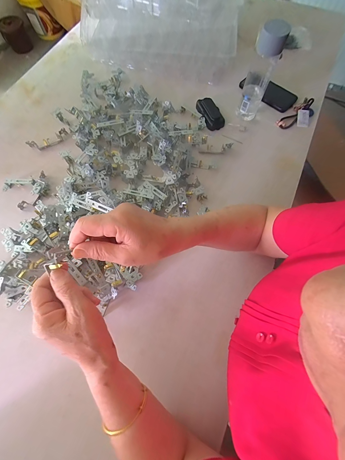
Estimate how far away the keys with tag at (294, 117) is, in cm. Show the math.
Endpoints: (279, 128), (313, 98)
Actual size: about 12.6 cm
Size in pixels = sqrt((313 - 279)^2 + (128 - 98)^2) = 45 px
Focal length: about 210 px
Distance from the camera = focal length * actual size / size in pixels = 210 * 12.6 / 45 = 58.8 cm
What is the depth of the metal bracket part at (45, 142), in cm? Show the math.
Endpoints: (30, 147), (69, 132)
Actual size: about 11.2 cm
Size in pixels = sqrt((69 - 30)^2 + (147 - 132)^2) = 42 px
Distance from the camera = focal length * actual size / size in pixels = 210 * 11.2 / 42 = 56.0 cm
